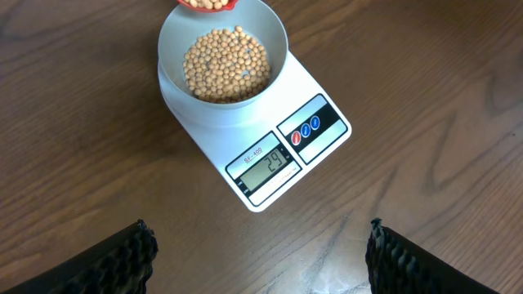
The side offset from the fingertips to the scale at (328, 97) works out to 3 inches right.
Compared with the jaws, the bowl at (274, 33) is off to the right.
In the gripper frame, the vertical correction needed to align with the bowl at (274, 33) is 2 inches up.
Along the tool axis, the scale at (328, 97) sits beyond the tool tip by 9 inches.
Measured along the approach axis, the fingertips are short of the bowl at (274, 33) by 9 inches.
